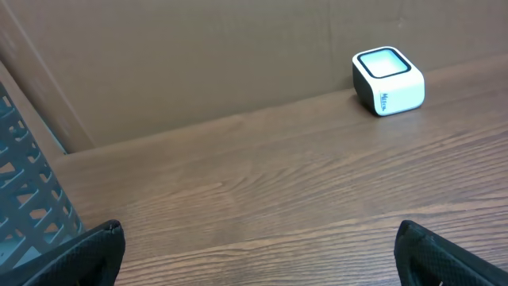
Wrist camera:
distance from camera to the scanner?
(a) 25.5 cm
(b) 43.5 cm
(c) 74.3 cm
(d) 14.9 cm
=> b
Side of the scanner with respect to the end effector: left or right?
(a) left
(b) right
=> b
